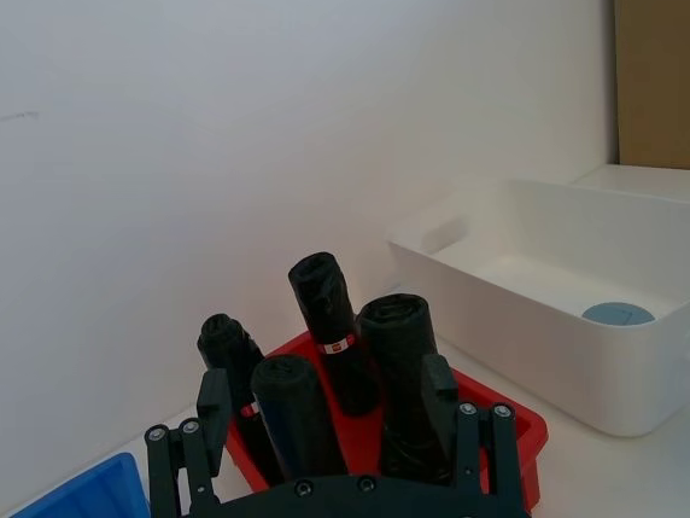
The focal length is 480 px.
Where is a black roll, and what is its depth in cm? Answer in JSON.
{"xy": [319, 283], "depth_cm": 39.1}
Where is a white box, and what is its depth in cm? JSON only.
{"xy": [512, 257], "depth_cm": 61.8}
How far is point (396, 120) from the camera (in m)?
0.611
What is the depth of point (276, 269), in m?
0.565
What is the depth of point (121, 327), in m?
0.486
